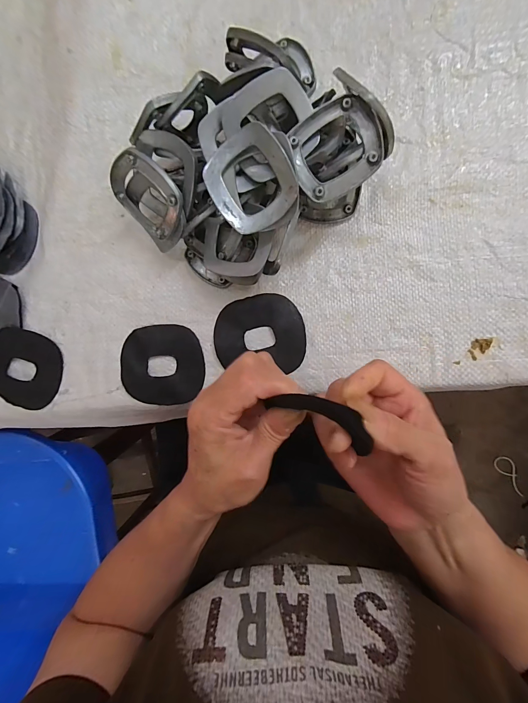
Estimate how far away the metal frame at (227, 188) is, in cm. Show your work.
Endpoints: (222, 143), (280, 219)
Physical span ≈ 6.6 cm
Span in pixels = √((280 - 222)² + (219 - 143)²) = 96 px
Focal length ≈ 320 px
Depth = focal length · physical span / span in pixels = 320 · 6.6 / 96 = 22.0 cm
